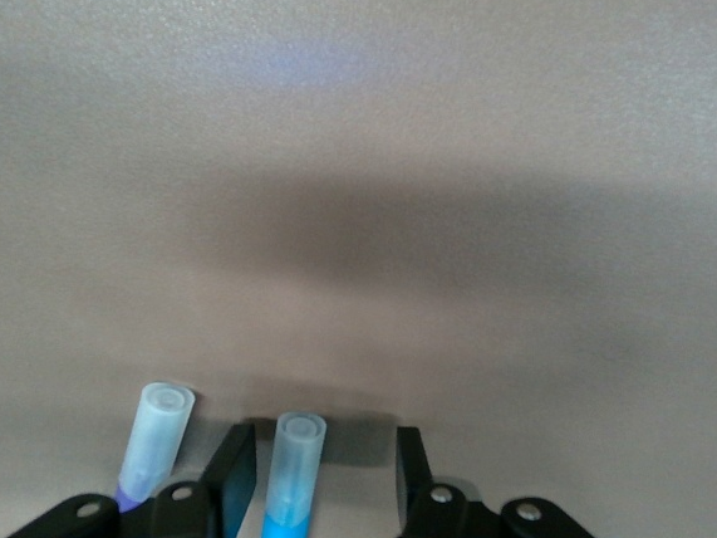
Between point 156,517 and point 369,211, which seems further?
point 369,211

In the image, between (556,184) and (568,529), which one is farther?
(556,184)

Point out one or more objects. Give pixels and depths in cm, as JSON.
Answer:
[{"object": "purple pen", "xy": [157, 439], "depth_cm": 14.8}, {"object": "blue marker", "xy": [293, 489], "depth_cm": 14.8}]

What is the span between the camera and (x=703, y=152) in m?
0.135

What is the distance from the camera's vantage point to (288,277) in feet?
0.469

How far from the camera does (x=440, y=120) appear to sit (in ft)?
0.428

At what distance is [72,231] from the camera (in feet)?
0.450

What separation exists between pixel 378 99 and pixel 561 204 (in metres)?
0.060

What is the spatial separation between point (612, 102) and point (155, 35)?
120mm

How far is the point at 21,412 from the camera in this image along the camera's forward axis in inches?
6.11

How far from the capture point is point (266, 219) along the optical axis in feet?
0.452

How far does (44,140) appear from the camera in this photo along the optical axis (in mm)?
129

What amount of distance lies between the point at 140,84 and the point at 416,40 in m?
0.072

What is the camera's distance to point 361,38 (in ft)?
0.406

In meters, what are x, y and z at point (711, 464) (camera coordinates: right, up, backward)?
(0.126, -0.070, -0.169)

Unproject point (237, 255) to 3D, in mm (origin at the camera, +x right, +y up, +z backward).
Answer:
(-35, 4, -141)

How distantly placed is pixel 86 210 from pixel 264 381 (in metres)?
0.072

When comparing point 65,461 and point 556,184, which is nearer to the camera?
point 556,184
